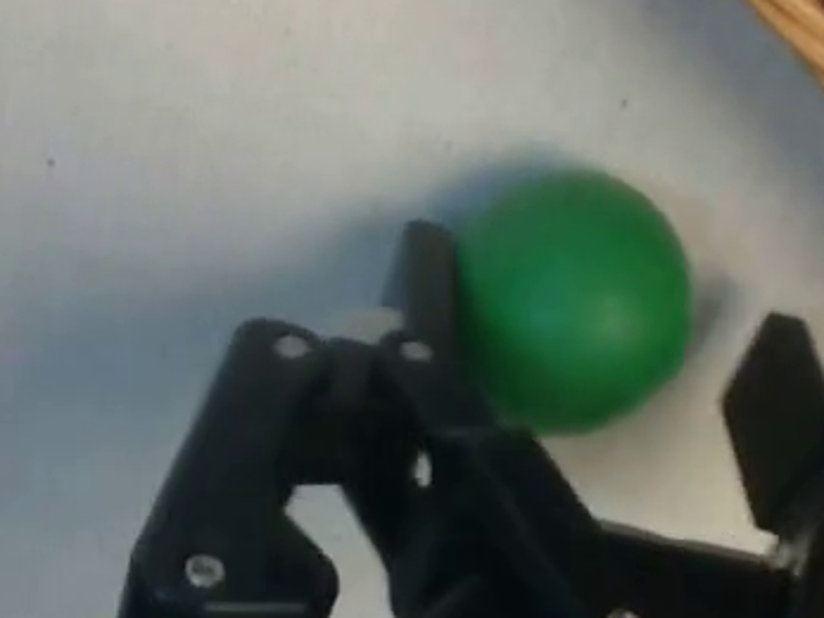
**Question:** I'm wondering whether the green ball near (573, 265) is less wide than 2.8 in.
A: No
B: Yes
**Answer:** B

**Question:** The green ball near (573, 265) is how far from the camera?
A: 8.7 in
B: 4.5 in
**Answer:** A

